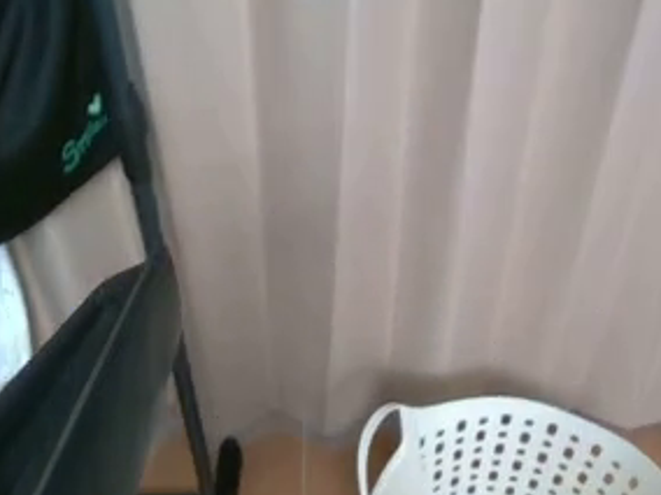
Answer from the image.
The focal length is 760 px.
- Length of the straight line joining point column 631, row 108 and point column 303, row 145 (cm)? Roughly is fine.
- Estimated: 44cm.
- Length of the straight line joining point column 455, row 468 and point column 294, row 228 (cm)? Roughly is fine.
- Estimated: 47cm.
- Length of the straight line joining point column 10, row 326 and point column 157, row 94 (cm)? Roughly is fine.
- Estimated: 42cm.
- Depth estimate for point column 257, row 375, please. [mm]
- Maybe 1352mm.
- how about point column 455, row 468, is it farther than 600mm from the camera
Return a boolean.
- True
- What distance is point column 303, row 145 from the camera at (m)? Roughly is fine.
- Maybe 1.03m.
